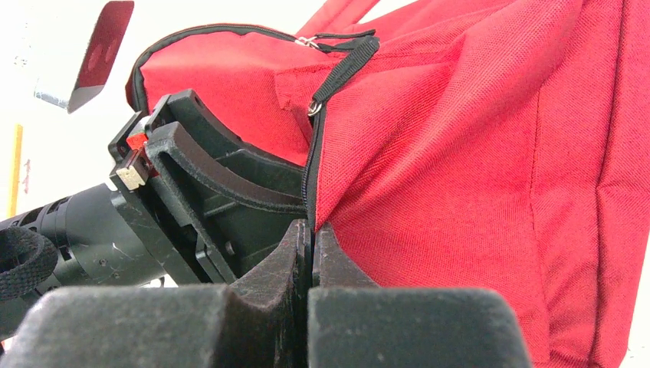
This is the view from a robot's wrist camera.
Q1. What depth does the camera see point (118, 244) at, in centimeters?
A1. 15.1 cm.

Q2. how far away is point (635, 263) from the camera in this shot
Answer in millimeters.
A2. 199 mm.

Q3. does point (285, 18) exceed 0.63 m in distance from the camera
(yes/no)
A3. No.

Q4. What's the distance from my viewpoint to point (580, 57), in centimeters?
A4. 20.4 cm.

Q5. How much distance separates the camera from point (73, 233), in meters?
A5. 0.151 m.

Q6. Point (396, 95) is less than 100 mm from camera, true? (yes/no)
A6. No.

